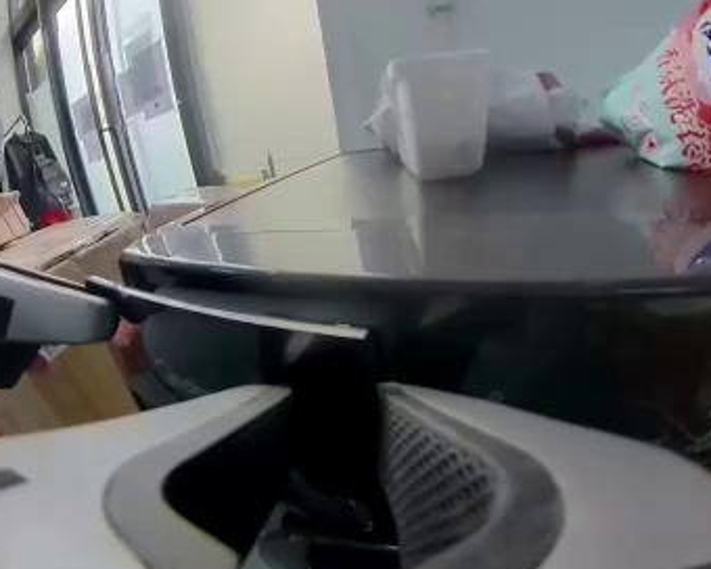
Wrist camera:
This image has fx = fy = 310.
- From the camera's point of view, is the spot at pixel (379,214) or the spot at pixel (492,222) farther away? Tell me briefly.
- The spot at pixel (379,214).
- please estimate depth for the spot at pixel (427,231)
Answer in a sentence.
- Its depth is about 14.5 centimeters.
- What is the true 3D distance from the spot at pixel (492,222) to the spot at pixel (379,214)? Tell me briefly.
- About 6.0 centimeters, straight-line.
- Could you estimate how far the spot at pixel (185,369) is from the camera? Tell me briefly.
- Somewhere near 13.6 centimeters.
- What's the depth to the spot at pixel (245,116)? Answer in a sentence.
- I'd say 134.9 centimeters.
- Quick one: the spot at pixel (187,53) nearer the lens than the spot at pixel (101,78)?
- Yes.
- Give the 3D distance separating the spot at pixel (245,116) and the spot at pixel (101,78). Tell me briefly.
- ~129.9 centimeters
